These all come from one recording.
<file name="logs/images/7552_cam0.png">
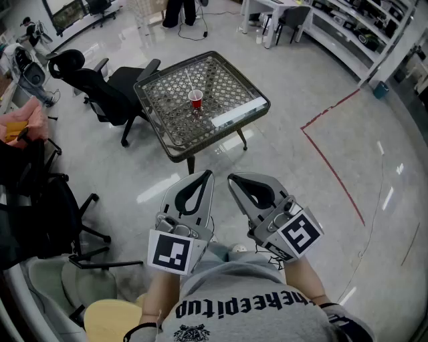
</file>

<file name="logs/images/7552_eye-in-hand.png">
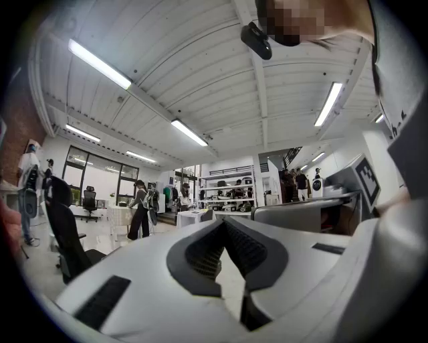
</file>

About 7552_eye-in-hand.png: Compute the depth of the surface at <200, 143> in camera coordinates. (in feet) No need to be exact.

9

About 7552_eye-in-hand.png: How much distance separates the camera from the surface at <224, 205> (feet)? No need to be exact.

10

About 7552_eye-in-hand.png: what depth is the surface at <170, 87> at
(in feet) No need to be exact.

4

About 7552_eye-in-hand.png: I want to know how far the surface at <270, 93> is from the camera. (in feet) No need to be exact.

5

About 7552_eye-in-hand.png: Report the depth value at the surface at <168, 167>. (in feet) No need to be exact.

15

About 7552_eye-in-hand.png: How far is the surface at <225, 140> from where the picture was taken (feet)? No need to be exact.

10

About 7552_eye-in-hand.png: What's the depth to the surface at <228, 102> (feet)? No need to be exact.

6

